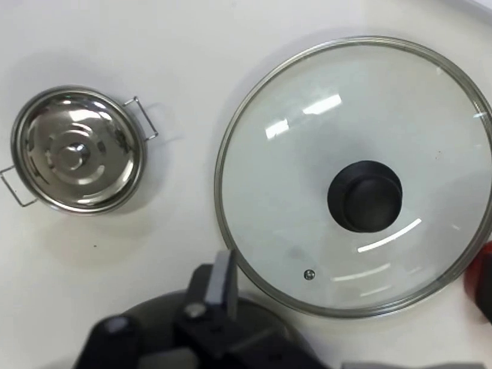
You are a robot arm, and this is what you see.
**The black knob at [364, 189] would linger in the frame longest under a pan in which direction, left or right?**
right

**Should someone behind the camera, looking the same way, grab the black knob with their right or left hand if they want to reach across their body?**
left

